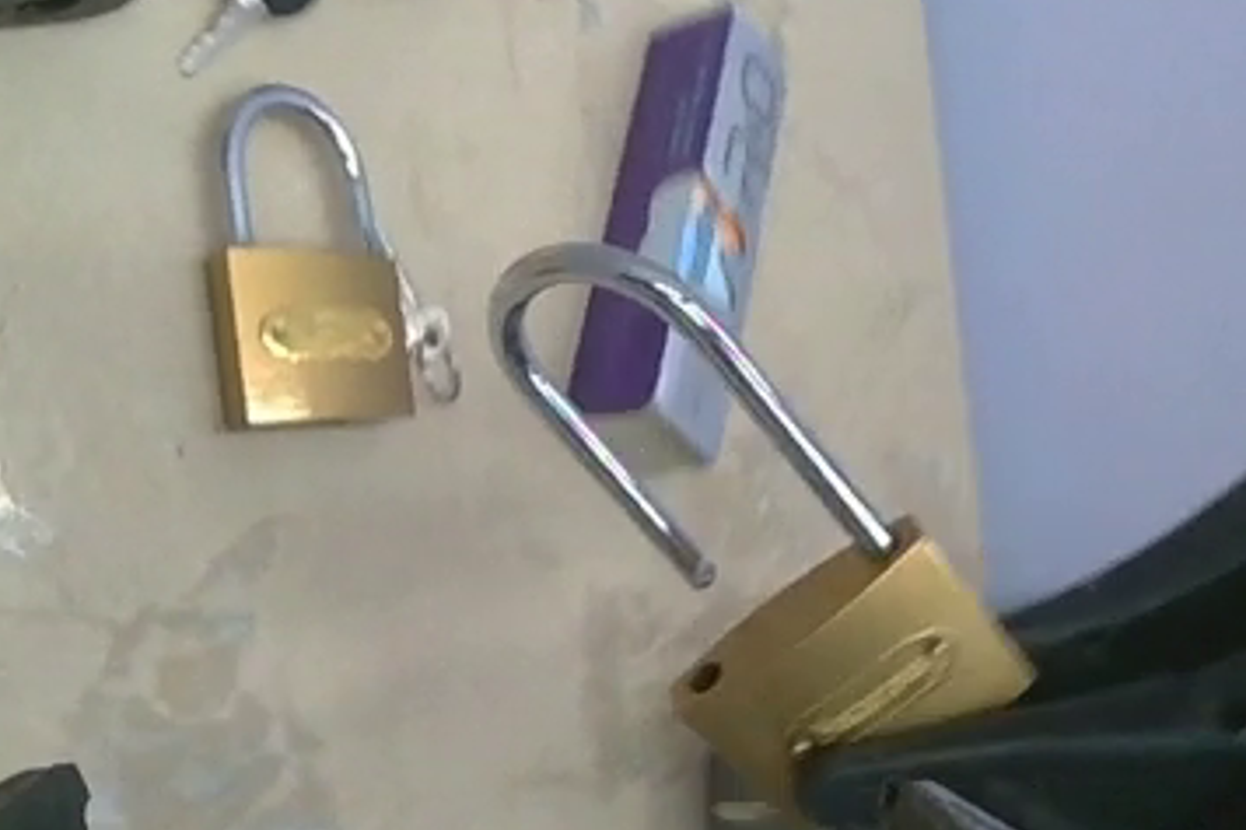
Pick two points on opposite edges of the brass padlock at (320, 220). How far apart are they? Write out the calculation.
Real size ≈ 10.1 cm
Edge pixels: (306, 91), (343, 422)
Size in the image = √((343 − 306)² + (422 − 91)²) = 333 px
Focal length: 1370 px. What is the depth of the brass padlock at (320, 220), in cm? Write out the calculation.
Distance = focal length × real size / size in the image = 1370 × 10.1 / 333 = 41.6 cm
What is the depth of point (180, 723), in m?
0.375
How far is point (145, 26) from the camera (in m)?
0.378
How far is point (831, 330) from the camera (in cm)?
67.8
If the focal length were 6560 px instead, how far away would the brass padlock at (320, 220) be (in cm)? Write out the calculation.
Distance = focal length × real size / size in the image = 6560 × 10.1 / 333 = 199.0 cm
